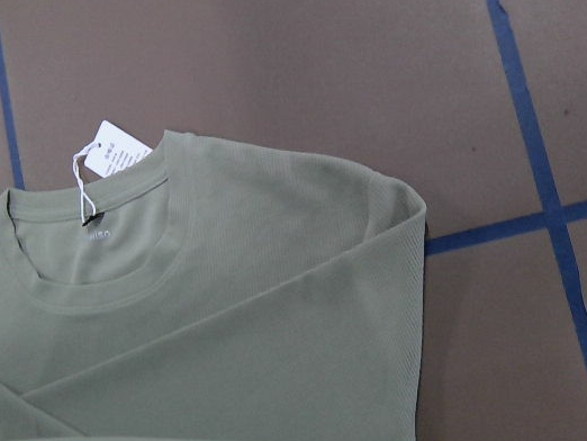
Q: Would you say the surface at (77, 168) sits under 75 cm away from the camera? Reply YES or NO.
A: YES.
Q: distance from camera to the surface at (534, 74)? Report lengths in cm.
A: Roughly 30.9 cm from the viewpoint.
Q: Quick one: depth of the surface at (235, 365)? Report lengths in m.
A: Somewhere near 0.364 m.
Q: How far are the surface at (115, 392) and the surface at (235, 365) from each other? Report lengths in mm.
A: Around 106 mm.
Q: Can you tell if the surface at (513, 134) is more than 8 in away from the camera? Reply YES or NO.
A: YES.
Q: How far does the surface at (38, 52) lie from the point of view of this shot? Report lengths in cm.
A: It's about 45.2 cm away.
